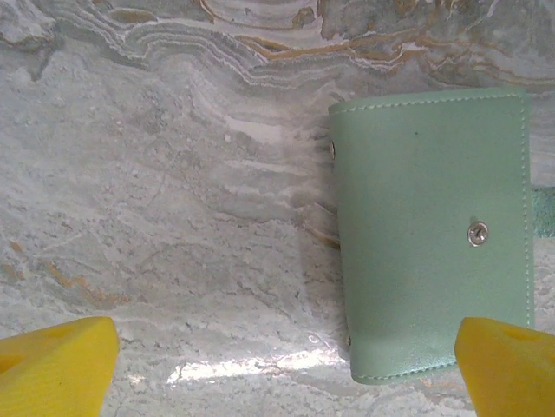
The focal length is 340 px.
<question>Width across the card holder at 429,234, please.</question>
<answer>7.5 centimetres</answer>
<question>Range to the metal snap at 476,233?</question>
<answer>12.5 centimetres</answer>
<question>Distance from the metal snap at 476,233 to the card holder at 429,234?</question>
<answer>1.9 centimetres</answer>
